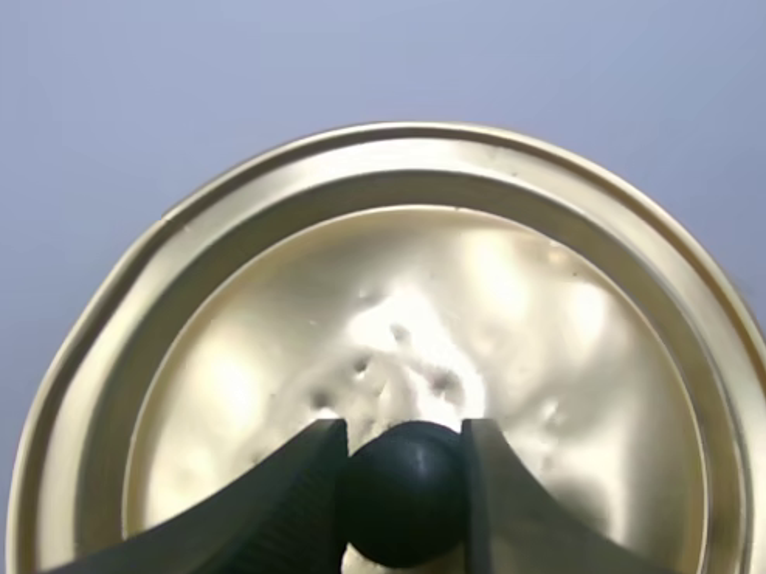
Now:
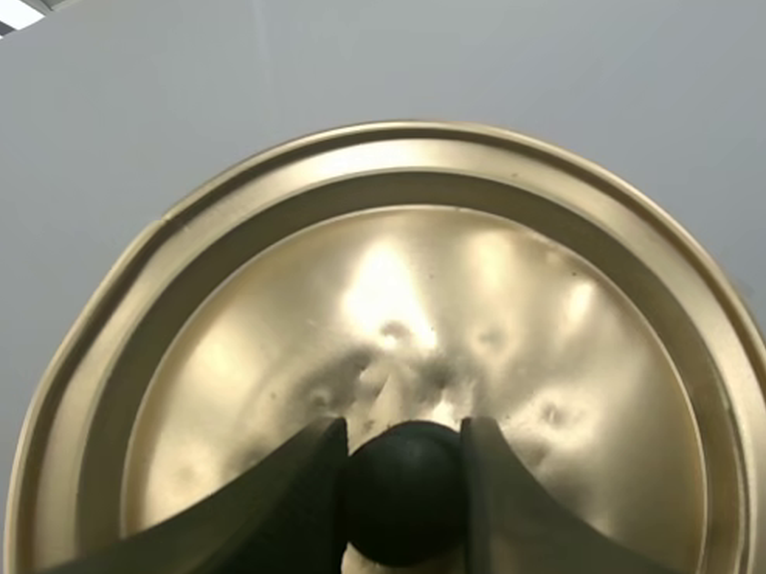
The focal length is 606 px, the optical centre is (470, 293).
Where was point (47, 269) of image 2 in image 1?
out of view
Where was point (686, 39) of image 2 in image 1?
out of view
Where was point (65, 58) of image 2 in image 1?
out of view
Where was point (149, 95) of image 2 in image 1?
out of view
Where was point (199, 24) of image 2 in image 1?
out of view
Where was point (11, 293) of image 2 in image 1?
out of view
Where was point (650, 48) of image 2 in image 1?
out of view
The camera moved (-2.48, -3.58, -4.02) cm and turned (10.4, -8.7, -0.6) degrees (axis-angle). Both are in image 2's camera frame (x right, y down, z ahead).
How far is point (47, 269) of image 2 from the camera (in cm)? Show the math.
Same point in image 1: out of view, so can't triangulate
Depth ≈ 24.2 cm
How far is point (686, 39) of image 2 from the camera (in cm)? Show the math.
Same point in image 1: out of view, so can't triangulate
Depth ≈ 24.9 cm
